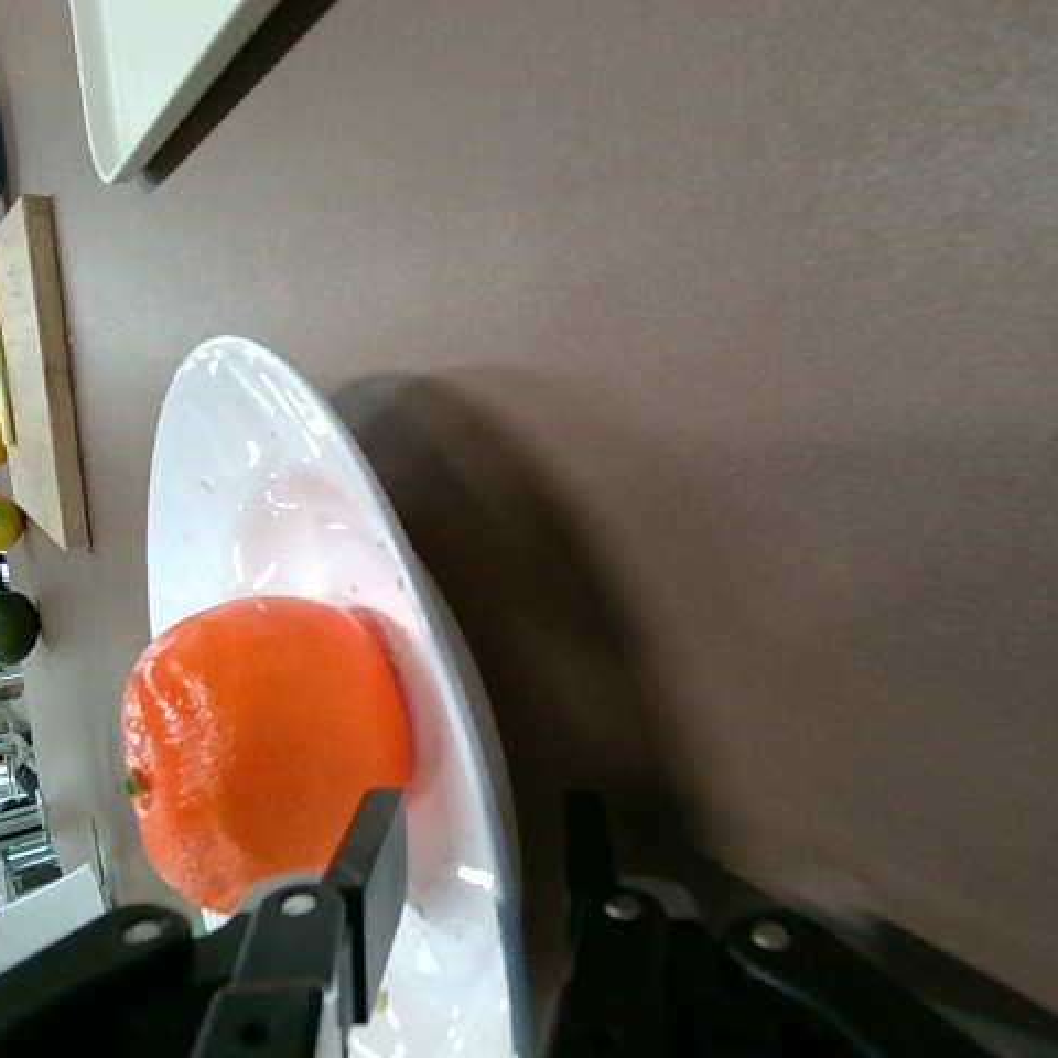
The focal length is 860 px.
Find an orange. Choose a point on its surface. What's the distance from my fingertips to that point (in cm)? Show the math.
Where the fingertips would meet: at (485, 843), depth ≈ 16.4 cm
Orange: at (261, 739), depth ≈ 17.7 cm
Forward = object depth − fingertip depth = 17.7 − 16.4 = 1.3 cm
Right of the fingertips ≈ -4.7 cm
Down from the fingertips ≈ -1.7 cm
Straight-line distance = √(forward² + right² + down²) = √(1.3² + (-4.7)² + (-1.7)²) = 5.2 cm
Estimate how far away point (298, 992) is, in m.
0.093
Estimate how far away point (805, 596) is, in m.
0.119
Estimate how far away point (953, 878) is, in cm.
10.7
